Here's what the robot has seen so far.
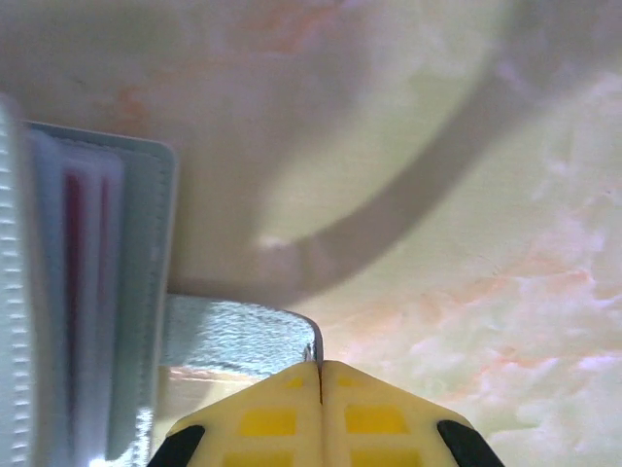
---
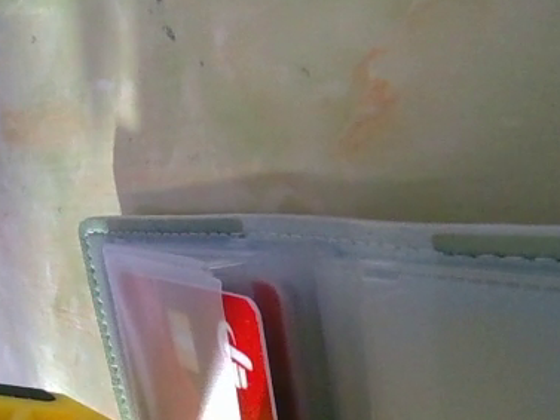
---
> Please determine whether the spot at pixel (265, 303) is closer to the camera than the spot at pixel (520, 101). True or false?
false
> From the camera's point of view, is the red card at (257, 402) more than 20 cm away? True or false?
false
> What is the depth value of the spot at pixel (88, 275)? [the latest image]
16.1 cm
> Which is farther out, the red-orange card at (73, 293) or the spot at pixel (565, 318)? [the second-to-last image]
the spot at pixel (565, 318)
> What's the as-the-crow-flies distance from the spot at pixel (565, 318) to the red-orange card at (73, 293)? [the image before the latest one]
15.3 cm
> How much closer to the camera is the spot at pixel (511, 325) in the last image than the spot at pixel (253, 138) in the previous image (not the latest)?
3.5 cm
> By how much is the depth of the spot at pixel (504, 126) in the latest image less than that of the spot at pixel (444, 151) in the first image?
4.3 cm
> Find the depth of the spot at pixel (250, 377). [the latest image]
8.3 cm
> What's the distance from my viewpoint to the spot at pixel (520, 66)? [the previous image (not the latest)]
11.1 cm
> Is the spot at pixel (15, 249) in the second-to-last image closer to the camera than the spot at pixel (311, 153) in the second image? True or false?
true
